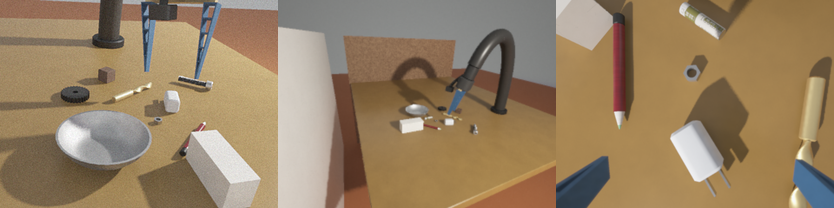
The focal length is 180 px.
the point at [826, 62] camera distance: 0.139 meters
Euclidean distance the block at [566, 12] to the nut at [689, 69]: 0.102 meters
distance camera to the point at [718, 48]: 0.158 meters
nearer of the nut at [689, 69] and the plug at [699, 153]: the plug
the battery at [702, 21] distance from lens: 0.152 meters
